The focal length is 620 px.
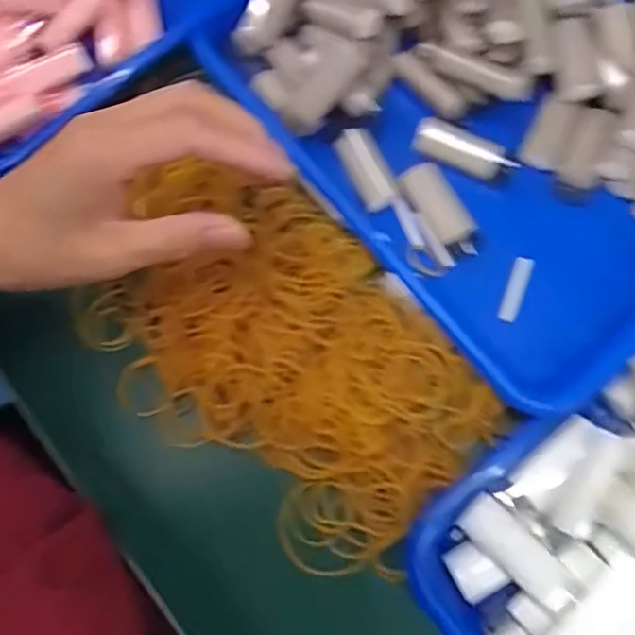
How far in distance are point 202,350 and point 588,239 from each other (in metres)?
0.23

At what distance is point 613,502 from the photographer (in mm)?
301

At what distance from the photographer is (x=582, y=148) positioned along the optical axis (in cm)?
35.0

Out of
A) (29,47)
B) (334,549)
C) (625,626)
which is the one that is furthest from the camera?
(29,47)

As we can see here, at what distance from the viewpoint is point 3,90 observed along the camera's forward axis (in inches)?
15.33

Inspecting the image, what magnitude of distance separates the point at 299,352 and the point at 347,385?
0.03m

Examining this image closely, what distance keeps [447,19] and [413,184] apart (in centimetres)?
10.5

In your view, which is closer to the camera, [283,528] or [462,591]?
[462,591]

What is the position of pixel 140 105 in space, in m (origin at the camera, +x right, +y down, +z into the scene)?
(-0.077, -0.093, 0.265)

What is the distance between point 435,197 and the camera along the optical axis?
371mm

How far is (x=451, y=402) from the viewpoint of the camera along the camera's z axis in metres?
0.34

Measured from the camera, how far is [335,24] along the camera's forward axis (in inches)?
14.56

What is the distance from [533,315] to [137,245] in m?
0.24

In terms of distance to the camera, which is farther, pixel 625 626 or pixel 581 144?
pixel 581 144

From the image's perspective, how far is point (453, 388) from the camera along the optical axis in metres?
0.34

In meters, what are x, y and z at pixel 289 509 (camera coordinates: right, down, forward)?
(-0.015, 0.104, 0.357)

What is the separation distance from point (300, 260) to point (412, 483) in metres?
0.14

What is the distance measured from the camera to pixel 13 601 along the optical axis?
0.25 meters

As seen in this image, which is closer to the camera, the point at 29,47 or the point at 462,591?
the point at 462,591

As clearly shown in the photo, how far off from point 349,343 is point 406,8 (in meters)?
0.21

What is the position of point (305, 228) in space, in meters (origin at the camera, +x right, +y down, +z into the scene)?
(-0.007, -0.054, 0.371)

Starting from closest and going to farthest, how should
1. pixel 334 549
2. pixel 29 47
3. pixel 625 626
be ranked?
pixel 625 626
pixel 334 549
pixel 29 47

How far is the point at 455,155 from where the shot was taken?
0.37 metres
